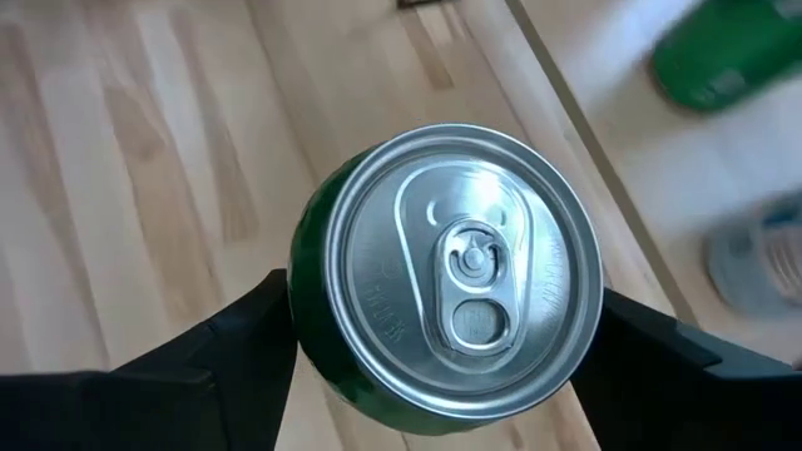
Is the placed can near (446, 286)'s width bigger than 27 millimetres? (yes/no)

yes

How much is the distance from the green can near (731, 49) to the placed can near (446, 286) (millimetres)? A rough figure will do.

247

Which object, the placed can near (446, 286) or the green can near (731, 49), has more distance to the camera?

green can

